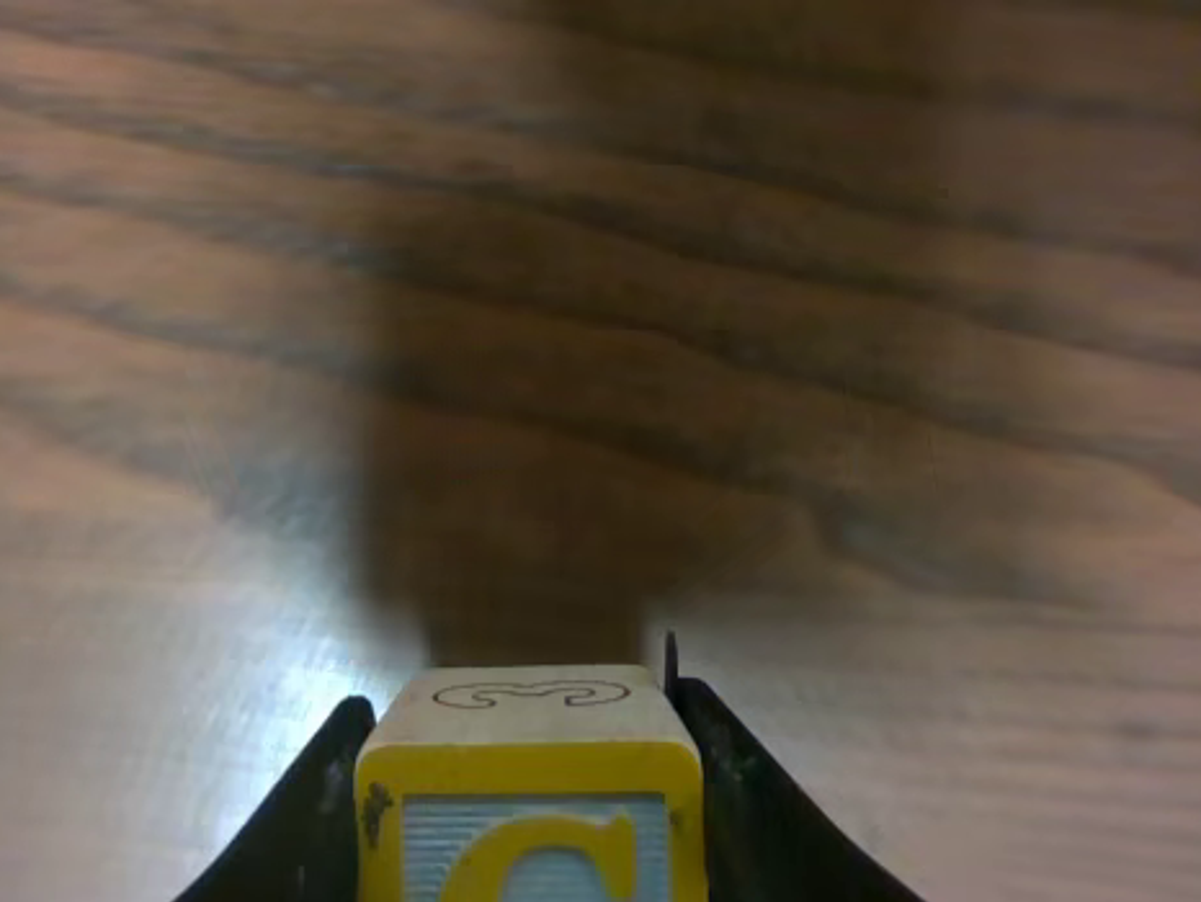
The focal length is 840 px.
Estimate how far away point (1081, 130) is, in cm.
10.2
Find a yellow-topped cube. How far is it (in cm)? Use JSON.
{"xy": [527, 761], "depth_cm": 7.1}
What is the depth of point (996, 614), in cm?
11.1
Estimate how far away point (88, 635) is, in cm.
11.6
